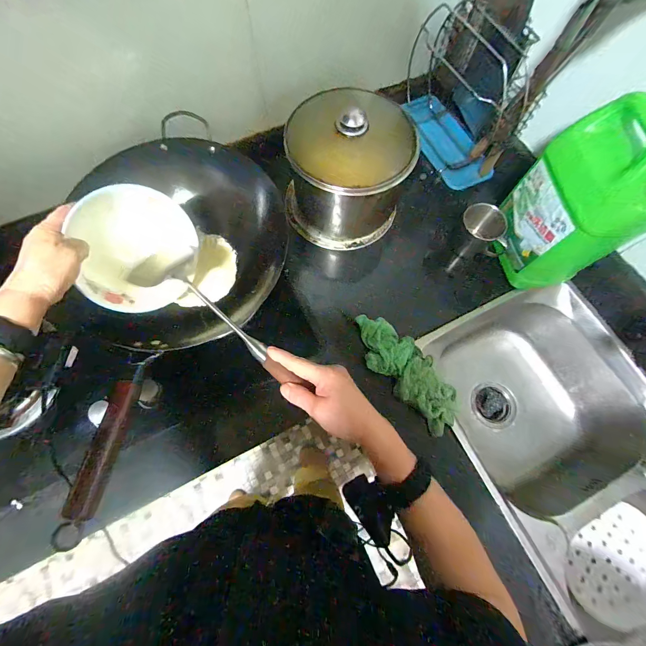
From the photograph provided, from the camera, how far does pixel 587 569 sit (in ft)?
2.032

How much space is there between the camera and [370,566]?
0.387 m

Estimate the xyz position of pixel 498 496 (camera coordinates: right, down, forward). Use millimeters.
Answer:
(300, 296, 529)

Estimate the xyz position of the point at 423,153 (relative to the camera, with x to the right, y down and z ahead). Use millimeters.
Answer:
(233, -395, 720)

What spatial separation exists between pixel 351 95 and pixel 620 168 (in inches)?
17.18

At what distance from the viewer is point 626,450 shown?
2.044 feet

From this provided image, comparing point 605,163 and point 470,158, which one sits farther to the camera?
point 470,158

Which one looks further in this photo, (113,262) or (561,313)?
(561,313)

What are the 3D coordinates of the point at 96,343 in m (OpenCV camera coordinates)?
(-0.450, 0.041, 0.615)

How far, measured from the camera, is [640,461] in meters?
0.570

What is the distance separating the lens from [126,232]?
43.7 centimetres

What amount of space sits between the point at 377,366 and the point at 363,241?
27.7cm

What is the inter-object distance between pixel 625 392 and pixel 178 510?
1.396 metres

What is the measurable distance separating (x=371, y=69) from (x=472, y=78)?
20.7 centimetres

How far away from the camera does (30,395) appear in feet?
1.795

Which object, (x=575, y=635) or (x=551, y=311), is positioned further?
(x=551, y=311)

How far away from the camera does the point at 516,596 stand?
503 millimetres

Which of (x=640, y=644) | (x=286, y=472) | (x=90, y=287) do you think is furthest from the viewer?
(x=286, y=472)

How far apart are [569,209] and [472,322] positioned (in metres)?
0.303

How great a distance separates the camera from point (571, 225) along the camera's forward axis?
466 millimetres

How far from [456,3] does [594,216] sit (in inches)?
18.28

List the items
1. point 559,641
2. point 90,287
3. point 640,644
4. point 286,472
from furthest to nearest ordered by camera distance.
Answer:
1. point 286,472
2. point 640,644
3. point 559,641
4. point 90,287

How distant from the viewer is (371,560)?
38.8 centimetres
